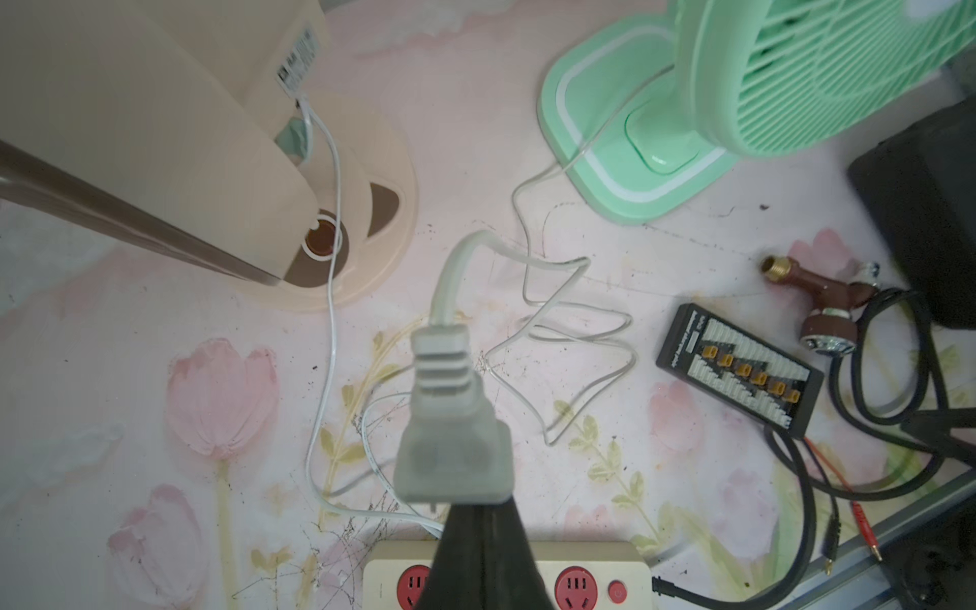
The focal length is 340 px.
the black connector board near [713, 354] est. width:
6.7 cm
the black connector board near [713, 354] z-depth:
32.8 cm
